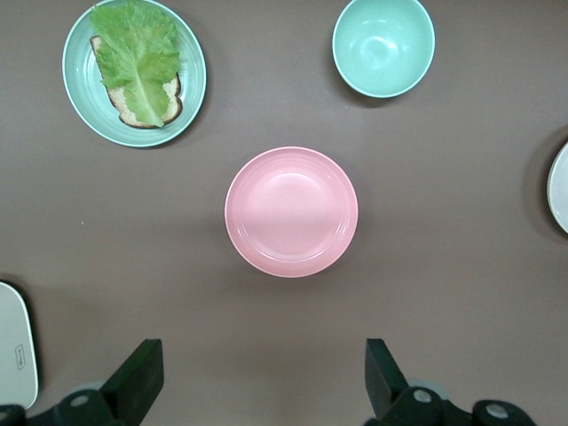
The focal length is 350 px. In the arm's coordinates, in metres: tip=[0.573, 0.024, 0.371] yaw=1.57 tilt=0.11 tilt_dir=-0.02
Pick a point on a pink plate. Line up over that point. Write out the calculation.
Pink plate: at (290, 204)
Going straight down, the gripper lands at: (280, 208)
Offset right in the picture ≈ 0.015 m
Offset up in the picture ≈ 0.006 m
Picture right, in the arm's axes = (cos(yaw), sin(yaw)) = (cos(1.57), sin(1.57)) = (0.001, 1.000)
Picture up, in the arm's axes = (-sin(yaw), cos(yaw)) = (-1.000, 0.001)
Move = offset right * picture right + offset up * picture up = 0.015 * (0.001, 1.000) + 0.006 * (-1.000, 0.001) = (-0.006, 0.015) m
Goal = tip + move = (0.573, 0.024) + (-0.006, 0.015) = (0.567, 0.039) m
Length of the move = sqrt((-0.006)^2 + 0.015^2) = 0.016 m
Lined up to begin with (within 0.02 m)? 0.016 < 0.02, so yes
